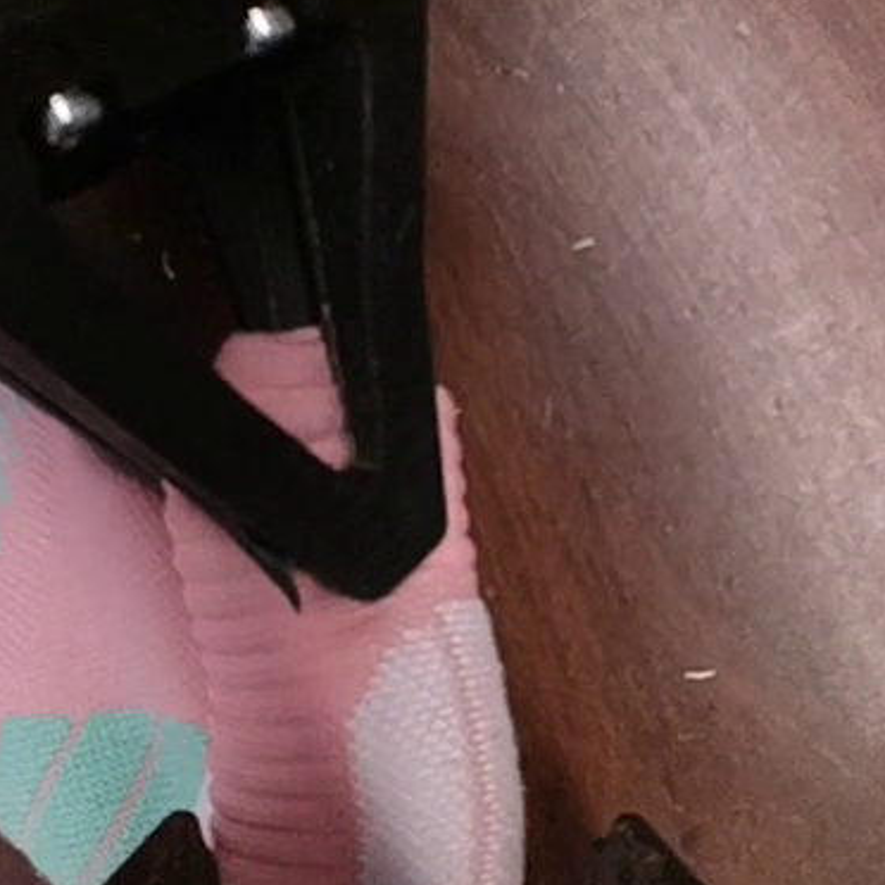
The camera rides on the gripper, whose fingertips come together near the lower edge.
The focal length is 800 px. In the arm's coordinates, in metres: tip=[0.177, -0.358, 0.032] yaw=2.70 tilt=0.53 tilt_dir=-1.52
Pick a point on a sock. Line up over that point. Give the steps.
Sock: at (365, 781)
Spot straight below the gripper: (403, 857)
Gap right in the picture ~ -0.002 m
Gap up in the picture ~ 0.014 m
Picture right, in the arm's axes = (cos(yaw), sin(yaw)) = (cos(2.70), sin(2.70)) = (-0.904, 0.427)
Picture up, in the arm's axes = (-sin(yaw), cos(yaw)) = (-0.427, -0.904)
Move = gap right * picture right + gap up * picture up = -0.002 * (-0.904, 0.427) + 0.014 * (-0.427, -0.904) = (-0.004, -0.014) m
Goal = tip + move = (0.177, -0.358) + (-0.004, -0.014) = (0.173, -0.372) m
Length of the move = sqrt((-0.004)**2 + (-0.014)**2) = 0.015 m
Already lined up (within 0.02 m)? 0.015 < 0.02, so yes
